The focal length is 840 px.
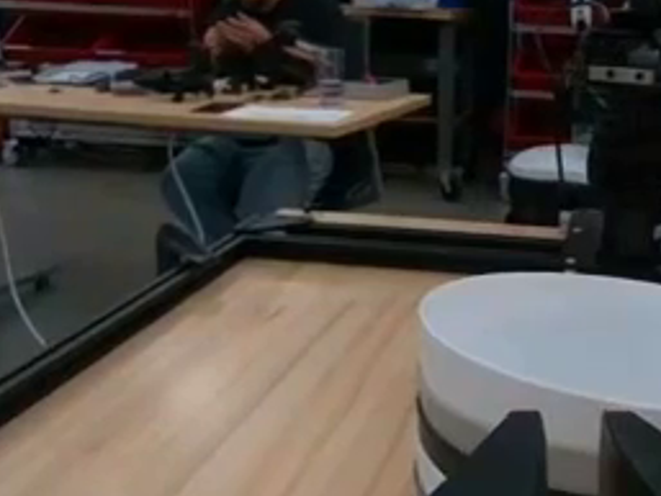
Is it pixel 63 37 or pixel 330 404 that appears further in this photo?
pixel 63 37

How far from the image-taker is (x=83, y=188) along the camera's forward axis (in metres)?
5.05

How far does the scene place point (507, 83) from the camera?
13.726 ft

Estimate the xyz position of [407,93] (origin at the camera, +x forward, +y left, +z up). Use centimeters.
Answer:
(255.9, -24.2, 46.3)

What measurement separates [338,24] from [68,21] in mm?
2893

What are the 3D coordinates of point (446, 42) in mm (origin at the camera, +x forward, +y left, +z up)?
(4061, -568, 987)

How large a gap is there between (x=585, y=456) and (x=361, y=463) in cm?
23.9

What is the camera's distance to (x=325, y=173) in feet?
9.51

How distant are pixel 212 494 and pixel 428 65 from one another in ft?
13.15

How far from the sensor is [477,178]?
437.5 centimetres

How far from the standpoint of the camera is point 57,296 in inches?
133.41

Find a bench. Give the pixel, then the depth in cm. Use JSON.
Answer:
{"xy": [145, 104], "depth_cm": 239.5}

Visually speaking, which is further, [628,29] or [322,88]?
[322,88]

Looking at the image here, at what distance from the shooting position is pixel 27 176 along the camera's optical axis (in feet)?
17.39

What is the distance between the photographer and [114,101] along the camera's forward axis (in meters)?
2.44

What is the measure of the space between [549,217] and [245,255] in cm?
174.0

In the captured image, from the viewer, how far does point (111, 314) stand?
25.61 inches

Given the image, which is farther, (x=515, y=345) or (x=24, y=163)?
(x=24, y=163)
